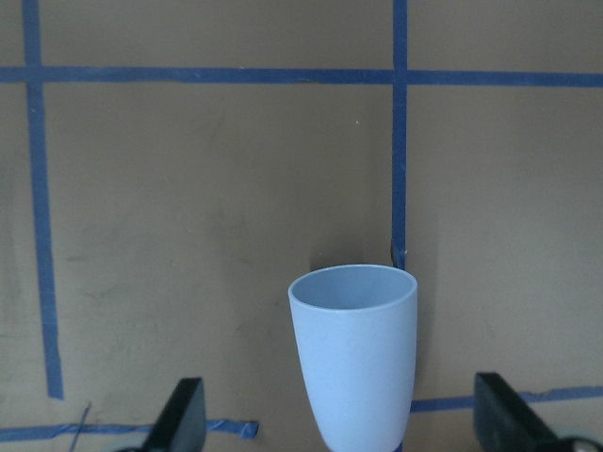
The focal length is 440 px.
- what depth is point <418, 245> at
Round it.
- 12 inches
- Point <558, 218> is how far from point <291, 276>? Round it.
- 8 inches
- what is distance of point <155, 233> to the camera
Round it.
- 11 inches
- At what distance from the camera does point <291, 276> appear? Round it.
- 12 inches
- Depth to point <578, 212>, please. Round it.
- 13 inches
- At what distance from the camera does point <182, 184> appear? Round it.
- 11 inches
